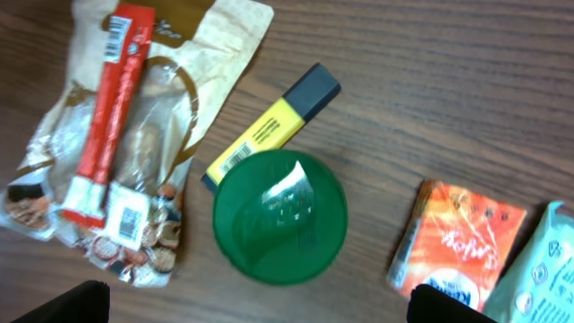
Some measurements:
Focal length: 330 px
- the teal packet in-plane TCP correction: Right by 6 inches, down by 3 inches
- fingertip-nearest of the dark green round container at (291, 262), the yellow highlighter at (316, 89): The dark green round container
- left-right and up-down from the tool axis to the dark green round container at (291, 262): Right by 1 inch, down by 1 inch
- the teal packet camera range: 7 inches
